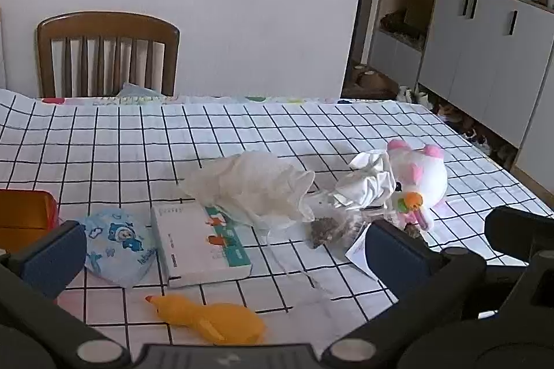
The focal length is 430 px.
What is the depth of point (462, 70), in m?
2.45
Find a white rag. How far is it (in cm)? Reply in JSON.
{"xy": [367, 179], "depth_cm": 50.6}
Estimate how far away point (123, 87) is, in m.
1.33
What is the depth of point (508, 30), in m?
2.06
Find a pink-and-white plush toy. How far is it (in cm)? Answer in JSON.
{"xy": [419, 179], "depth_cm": 50.8}
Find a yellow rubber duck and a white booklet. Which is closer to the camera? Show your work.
Yellow rubber duck: pixel (212, 318), depth ≈ 34.9 cm
White booklet: pixel (200, 245), depth ≈ 43.8 cm
Compare the depths: 34.9 < 43.8
Closer to the camera: yellow rubber duck
